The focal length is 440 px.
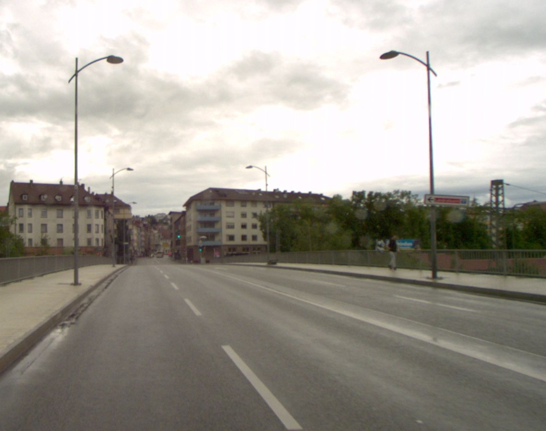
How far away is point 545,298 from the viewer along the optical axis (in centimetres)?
1369

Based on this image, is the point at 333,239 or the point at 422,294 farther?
the point at 333,239

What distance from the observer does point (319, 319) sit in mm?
9809

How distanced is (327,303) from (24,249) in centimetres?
7245

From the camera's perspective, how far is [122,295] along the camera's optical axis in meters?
14.0

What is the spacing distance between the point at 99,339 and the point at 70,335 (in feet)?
2.33

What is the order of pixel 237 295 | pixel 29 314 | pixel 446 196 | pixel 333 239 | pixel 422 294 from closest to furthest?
1. pixel 29 314
2. pixel 237 295
3. pixel 422 294
4. pixel 446 196
5. pixel 333 239

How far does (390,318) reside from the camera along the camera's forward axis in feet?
33.7

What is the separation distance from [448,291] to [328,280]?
182 inches

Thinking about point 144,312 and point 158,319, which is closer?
point 158,319

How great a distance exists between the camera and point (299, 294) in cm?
1425

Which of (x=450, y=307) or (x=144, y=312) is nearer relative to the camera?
(x=144, y=312)

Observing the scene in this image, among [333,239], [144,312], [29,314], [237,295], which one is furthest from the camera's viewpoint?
[333,239]

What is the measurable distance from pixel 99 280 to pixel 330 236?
41680 mm

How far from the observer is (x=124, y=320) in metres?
9.28

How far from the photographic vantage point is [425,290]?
18209mm

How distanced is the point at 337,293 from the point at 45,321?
9.86 m

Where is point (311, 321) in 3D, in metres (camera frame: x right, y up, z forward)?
(0.67, -2.15, 9.32)

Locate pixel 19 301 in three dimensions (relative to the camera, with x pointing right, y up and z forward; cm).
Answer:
(-685, -232, 1055)

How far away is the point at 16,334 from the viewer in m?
6.57

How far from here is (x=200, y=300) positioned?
1251 cm

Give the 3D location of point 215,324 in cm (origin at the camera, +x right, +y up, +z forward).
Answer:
(-118, -221, 884)

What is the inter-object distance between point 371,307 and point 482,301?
3737 mm
